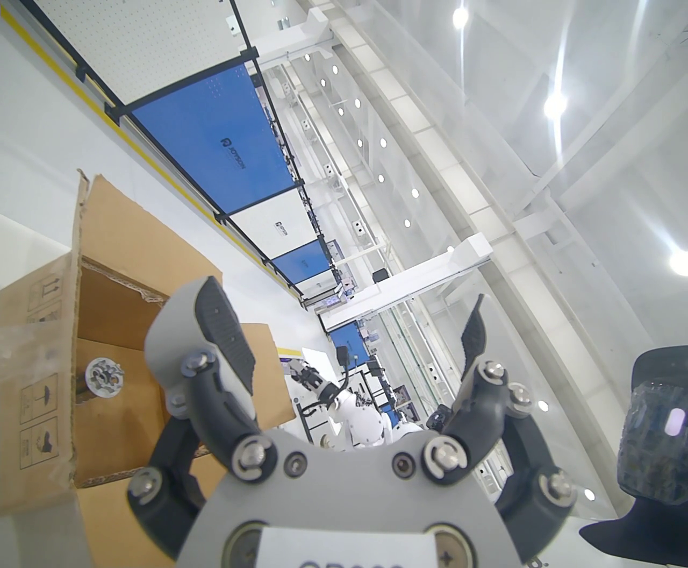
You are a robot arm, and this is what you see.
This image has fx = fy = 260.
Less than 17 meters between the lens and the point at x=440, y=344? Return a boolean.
True
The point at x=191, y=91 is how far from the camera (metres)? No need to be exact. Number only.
1.9
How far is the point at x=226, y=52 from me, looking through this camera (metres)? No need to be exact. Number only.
1.7
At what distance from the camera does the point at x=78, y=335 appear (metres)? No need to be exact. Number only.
0.4
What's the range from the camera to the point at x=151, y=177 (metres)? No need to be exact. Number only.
2.0
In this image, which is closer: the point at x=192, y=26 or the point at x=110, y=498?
point at x=110, y=498
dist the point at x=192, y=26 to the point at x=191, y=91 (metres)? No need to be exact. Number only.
0.4
